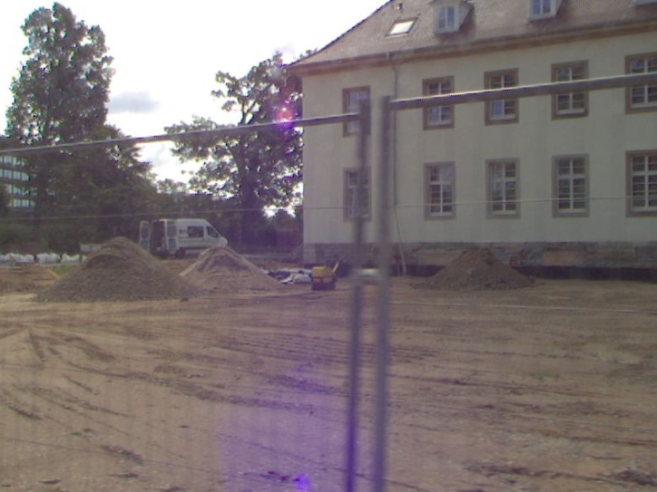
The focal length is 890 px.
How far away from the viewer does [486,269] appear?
31107 millimetres

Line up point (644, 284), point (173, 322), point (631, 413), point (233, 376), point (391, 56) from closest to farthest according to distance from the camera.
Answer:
point (631, 413)
point (233, 376)
point (173, 322)
point (644, 284)
point (391, 56)

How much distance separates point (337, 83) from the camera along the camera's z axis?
43.3 meters

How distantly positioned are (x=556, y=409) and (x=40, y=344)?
9.68 meters

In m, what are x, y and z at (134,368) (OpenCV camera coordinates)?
(-2.93, 1.77, 13.30)

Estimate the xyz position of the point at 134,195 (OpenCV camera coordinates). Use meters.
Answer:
(-16.15, -4.02, 73.18)

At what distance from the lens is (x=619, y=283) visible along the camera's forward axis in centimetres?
3258

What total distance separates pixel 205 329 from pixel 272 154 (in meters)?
59.5

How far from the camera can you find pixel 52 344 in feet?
52.4

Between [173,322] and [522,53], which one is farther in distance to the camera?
[522,53]

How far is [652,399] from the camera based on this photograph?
35.0 feet

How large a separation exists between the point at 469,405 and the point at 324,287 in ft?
68.4

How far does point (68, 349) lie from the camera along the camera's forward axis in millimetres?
15321

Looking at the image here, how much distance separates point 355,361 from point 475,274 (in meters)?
17.6

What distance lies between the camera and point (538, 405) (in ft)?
32.9

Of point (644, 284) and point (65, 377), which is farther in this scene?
point (644, 284)

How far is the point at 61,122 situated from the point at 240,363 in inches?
2646

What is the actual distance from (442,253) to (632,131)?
9511 millimetres

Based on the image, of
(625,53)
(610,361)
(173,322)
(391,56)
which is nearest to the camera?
(610,361)

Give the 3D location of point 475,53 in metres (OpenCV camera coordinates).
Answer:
(6.43, -8.13, 39.49)

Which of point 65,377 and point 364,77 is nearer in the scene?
point 65,377

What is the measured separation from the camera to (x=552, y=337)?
55.0ft

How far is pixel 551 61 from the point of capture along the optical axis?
37.8m
